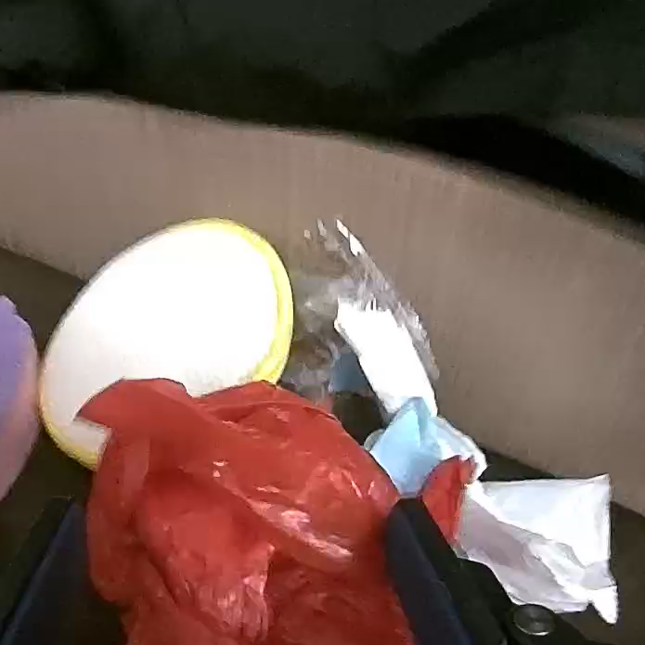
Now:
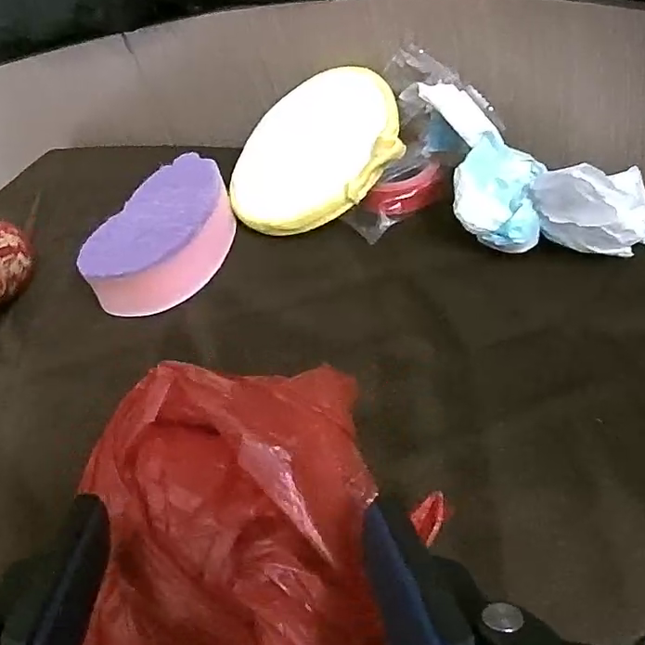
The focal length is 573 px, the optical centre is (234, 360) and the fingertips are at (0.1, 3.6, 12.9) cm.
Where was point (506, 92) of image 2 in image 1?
[453, 320]
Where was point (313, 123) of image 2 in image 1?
[178, 294]
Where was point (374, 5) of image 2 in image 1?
[297, 147]
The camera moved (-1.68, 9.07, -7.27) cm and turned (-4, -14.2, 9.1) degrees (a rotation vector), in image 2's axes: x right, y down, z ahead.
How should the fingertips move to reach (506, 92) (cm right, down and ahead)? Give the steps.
In image 1: (453, 320)
Lens distortion: too large to triangulate
Estimated depth ≈ 24.0 cm
Right of the camera ≈ 13.5 cm
Down from the camera ≈ -13.4 cm
From the fingertips = (right, down, depth) − fingertips = (13.5, -13.4, 24.0) − (0.1, 3.6, 12.9) = (13.4, -17.0, 11.1) cm
Between the fingers? no
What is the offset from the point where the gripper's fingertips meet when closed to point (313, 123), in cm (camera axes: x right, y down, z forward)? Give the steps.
In image 1: (178, 294)
Lens distortion: too large to triangulate
Estimated depth ≈ 27.1 cm
Right of the camera ≈ 4.0 cm
Down from the camera ≈ -12.0 cm
From the fingertips = (right, down, depth) − fingertips = (4.0, -12.0, 27.1) − (0.1, 3.6, 12.9) = (3.9, -15.6, 14.2) cm
Between the fingers? no
